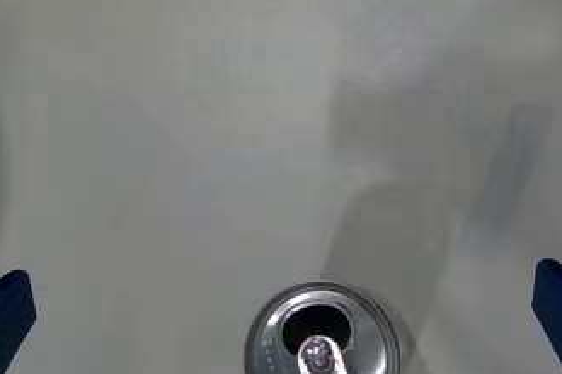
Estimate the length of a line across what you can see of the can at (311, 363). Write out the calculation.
True size: about 5.2 cm
Edge pixels: (246, 363), (399, 363)
Size in the image = 399 - 246 = 153 px
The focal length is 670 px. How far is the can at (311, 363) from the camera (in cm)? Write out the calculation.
Depth = focal length * true size / size in the image = 670 * 5.2 / 153 = 22.8 cm
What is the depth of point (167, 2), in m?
0.395
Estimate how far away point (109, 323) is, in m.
0.346
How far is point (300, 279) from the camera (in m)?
0.332
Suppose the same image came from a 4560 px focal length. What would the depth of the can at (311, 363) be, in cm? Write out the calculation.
Depth = focal length * true size / size in the image = 4560 * 5.2 / 153 = 155.0 cm
